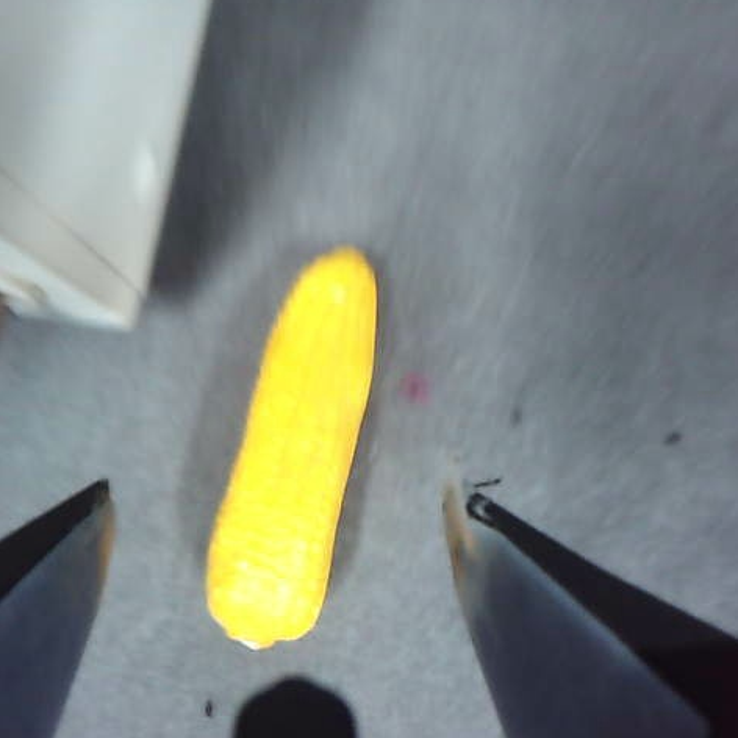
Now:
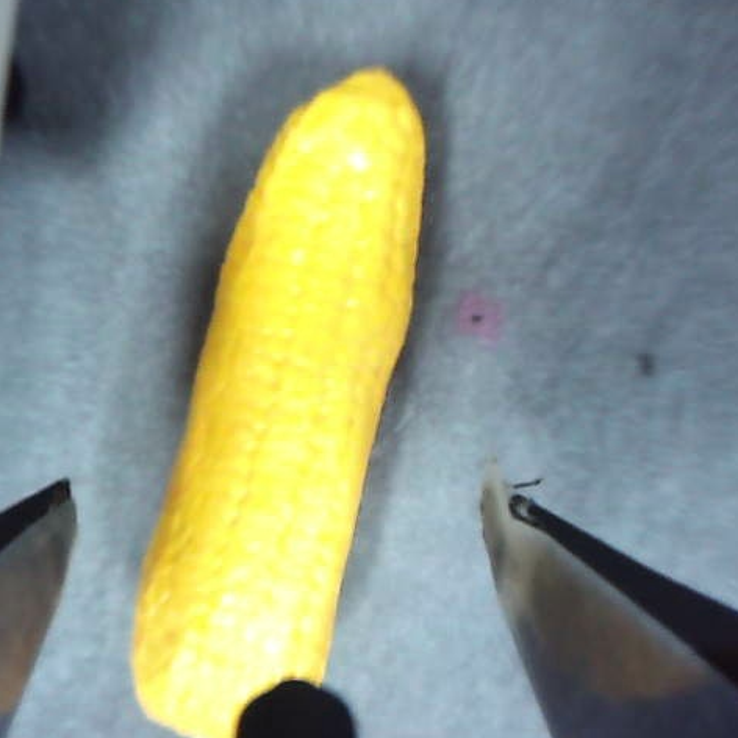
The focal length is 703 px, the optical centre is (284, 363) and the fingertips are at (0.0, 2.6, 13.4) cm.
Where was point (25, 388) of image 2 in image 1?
[135, 436]
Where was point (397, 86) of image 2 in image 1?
[360, 256]
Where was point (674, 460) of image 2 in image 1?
[540, 474]
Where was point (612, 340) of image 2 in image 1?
[495, 400]
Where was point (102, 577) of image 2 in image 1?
[178, 562]
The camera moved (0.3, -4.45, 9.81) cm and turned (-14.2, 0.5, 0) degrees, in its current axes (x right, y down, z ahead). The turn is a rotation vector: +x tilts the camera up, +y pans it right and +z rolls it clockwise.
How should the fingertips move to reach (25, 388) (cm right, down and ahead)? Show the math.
Same point in image 1: (135, 436)
Lens distortion: small
Without the rotation = (135, 436) rotated by (14.2, -0.5, 0) degrees = (128, 261)
Parallax in y = 261 - 388 = -127 px
Pixels from centre = 261 - 363 = -102 px
Depth = (focal length × move down - pixels from centre × move ahead) / parallax = (703 × (-4.45) - (-102) × 9.81) / (-127) = (-3128.35 - (-1000.62)) / (-127) = -2127.73 / (-127) = 16.8 cm
Right of the camera = (x - centre x) × depth / focal length = (25 - 284) × 16.8 / 703 = -6.2 cm
Down from the camera = (y - centre y) × depth / focal length = (388 - 363) × 16.8 / 703 = 0.6 cm
Offset = (right, down, depth) - fingertips = (-6.2, 0.6, 16.8) - (0.0, 2.6, 13.4) = (-6.2, -2.0, 3.4) cm
Between the fingers? no
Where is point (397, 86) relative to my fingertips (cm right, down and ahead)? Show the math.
Same point in image 1: (360, 256)
Lens distortion: small
Without the rotation = (360, 256) rotated by (14.2, -0.5, 0) degrees = (359, 67)
Parallax in x = 359 - 397 = -38 px
Pixels from centre = 359 - 284 = 75 px
Depth = (focal length × move right - pixels from centre × move ahead) / parallax = (703 × 0.3 - 75 × 9.81) / (-38) = (210.9 - 735.75) / (-38) = -524.85 / (-38) = 13.8 cm
Right of the camera = (x - centre x) × depth / focal length = (397 - 284) × 13.8 / 703 = 2.2 cm
Down from the camera = (y - centre y) × depth / focal length = (86 - 363) × 13.8 / 703 = -5.4 cm
Offset = (right, down, depth) - fingertips = (2.2, -5.4, 13.8) - (0.0, 2.6, 13.4) = (2.2, -8.0, 0.4) cm
Between the fingers? no
